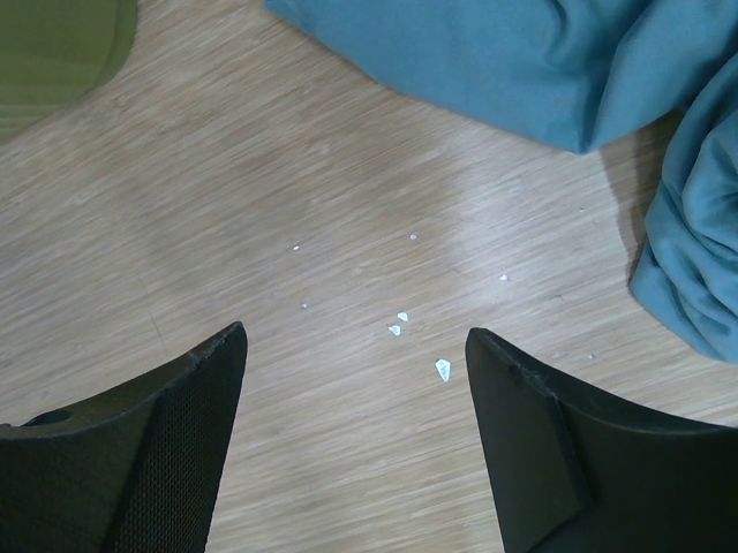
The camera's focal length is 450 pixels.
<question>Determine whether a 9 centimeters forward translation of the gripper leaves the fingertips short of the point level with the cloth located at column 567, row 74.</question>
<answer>yes</answer>
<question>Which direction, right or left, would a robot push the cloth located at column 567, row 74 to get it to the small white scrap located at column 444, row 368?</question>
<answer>left</answer>
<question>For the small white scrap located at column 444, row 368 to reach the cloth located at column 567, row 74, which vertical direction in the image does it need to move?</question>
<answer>up</answer>
